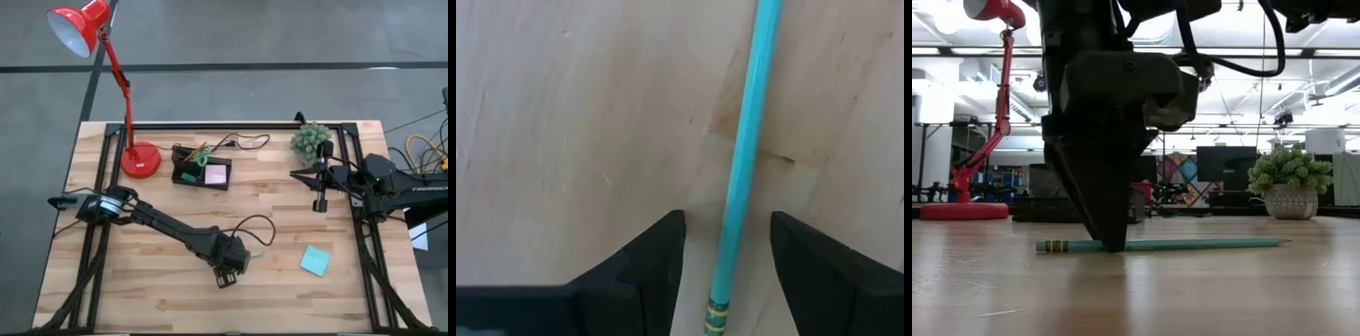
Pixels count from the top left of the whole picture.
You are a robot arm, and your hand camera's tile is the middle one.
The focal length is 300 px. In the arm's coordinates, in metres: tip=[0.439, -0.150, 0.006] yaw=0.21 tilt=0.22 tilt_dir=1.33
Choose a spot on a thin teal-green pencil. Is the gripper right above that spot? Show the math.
Thin teal-green pencil: at (748, 140)
Spot straight below the gripper: (727, 223)
Gap right in the picture ~ 0.003 m
Gap up in the picture ~ 0.030 m
Picture right, in the arm's axes = (cos(yaw), sin(yaw)) = (cos(0.21), sin(0.21)) = (0.978, 0.208)
Picture up, in the arm's axes = (-sin(yaw), cos(yaw)) = (-0.208, 0.978)
Move = gap right * picture right + gap up * picture up = 0.003 * (0.978, 0.208) + 0.030 * (-0.208, 0.978) = (-0.003, 0.030) m
Target = tip + move = (0.439, -0.150) + (-0.003, 0.030) = (0.436, -0.120) m
Distance to move = sqrt((-0.003)**2 + 0.030**2) = 0.030 m
Lined up (within 0.02 m)? 0.030 >= 0.02, so no
